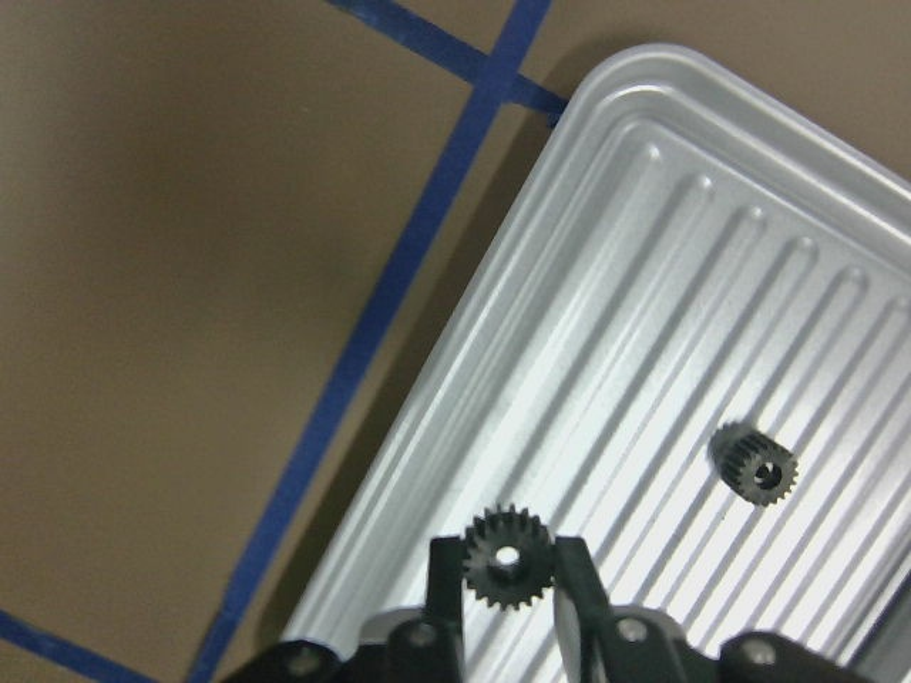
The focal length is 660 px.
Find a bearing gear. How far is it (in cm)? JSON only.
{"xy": [507, 565], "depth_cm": 14.9}
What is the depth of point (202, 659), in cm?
23.2
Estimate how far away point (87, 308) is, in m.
0.21
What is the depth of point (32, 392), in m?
0.22
